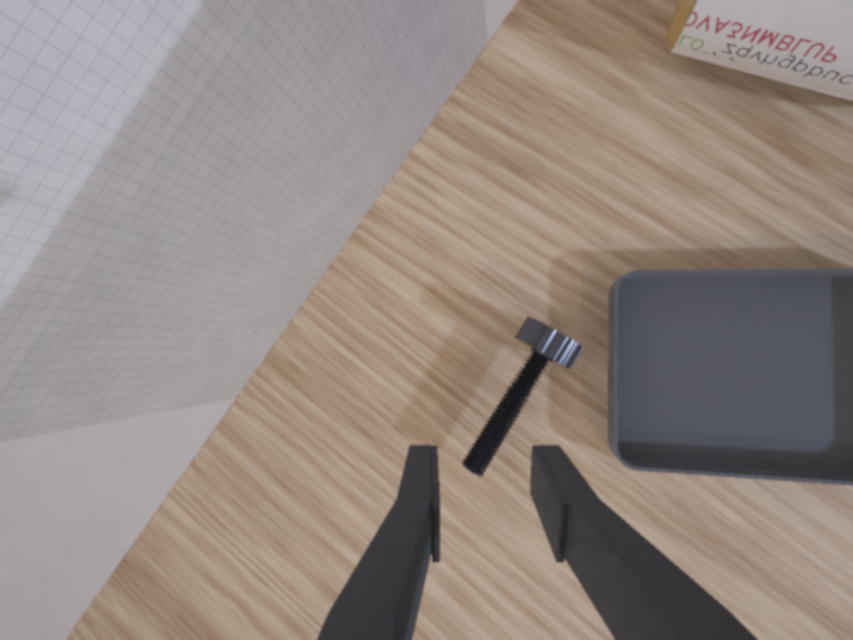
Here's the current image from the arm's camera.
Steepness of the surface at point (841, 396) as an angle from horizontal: 0°
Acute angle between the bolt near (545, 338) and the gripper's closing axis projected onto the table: 59°
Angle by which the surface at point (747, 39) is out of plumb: 9°
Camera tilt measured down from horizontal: 79°
